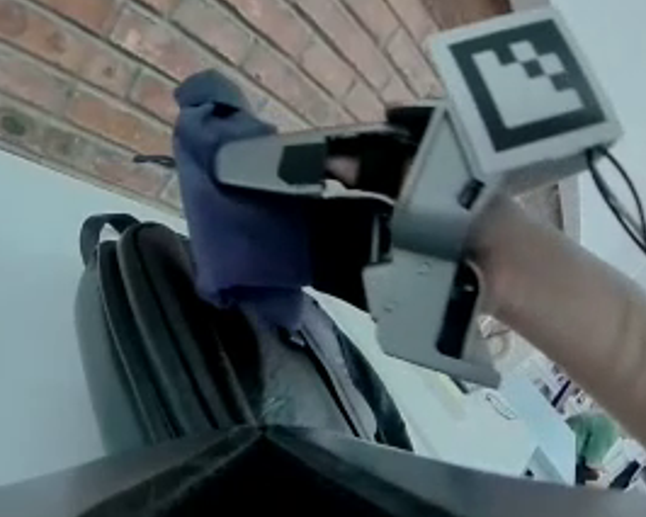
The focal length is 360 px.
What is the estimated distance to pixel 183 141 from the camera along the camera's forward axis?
209 millimetres

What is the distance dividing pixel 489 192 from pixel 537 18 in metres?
0.083

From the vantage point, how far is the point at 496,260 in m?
0.164

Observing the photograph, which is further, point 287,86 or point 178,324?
point 287,86

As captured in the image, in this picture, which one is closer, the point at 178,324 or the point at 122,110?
the point at 178,324

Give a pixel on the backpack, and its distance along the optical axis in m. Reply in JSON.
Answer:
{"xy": [173, 348], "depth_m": 0.162}

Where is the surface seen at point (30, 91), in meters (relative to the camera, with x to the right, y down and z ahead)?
(-0.348, -0.209, 0.334)

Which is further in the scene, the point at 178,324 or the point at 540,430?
the point at 540,430

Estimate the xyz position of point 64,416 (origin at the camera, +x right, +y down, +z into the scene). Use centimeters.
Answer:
(-19.0, 12.2, 21.9)

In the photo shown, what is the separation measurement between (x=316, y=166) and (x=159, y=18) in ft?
1.247

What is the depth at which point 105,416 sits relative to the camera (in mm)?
168

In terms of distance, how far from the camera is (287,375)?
227 mm

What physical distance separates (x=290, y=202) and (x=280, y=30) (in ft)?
1.329

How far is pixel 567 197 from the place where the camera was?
132.2 cm

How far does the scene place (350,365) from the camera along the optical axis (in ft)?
1.433

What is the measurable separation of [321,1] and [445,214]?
0.490 metres

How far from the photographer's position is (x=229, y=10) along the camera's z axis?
1.361ft

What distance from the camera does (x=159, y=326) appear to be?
16.9 centimetres
